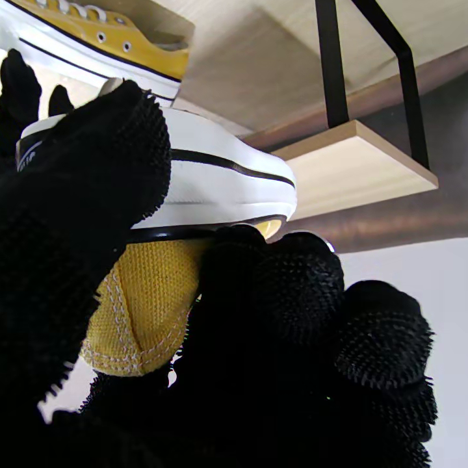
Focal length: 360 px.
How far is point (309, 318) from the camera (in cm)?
9.5
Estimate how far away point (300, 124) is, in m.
0.540
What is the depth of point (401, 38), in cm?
37.5
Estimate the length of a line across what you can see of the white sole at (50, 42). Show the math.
Real size ≈ 3.2 cm
Opposite edges: (40, 64), (57, 29)
Apparent size = √((57 − 40)² + (64 − 29)²) = 39 px
